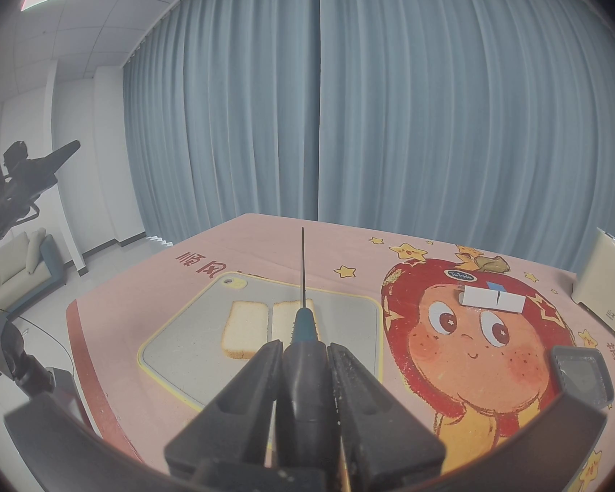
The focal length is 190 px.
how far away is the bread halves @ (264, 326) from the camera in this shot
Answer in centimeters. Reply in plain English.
The z-distance from the camera to the bread halves @ (264, 326) is 19.4 centimeters.

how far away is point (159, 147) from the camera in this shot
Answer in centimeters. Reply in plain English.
The z-distance from the camera to point (159, 147) is 146.6 centimeters.

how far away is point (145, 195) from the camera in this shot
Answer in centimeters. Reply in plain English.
The z-distance from the camera to point (145, 195) is 192.9 centimeters.

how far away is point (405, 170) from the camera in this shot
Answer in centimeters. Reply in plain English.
The z-distance from the camera to point (405, 170) is 77.7 centimeters.

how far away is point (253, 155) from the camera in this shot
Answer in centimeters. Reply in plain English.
The z-distance from the camera to point (253, 155) is 109.0 centimeters.

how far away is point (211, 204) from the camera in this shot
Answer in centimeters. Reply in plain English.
The z-distance from the camera to point (211, 204) is 145.5 centimeters.

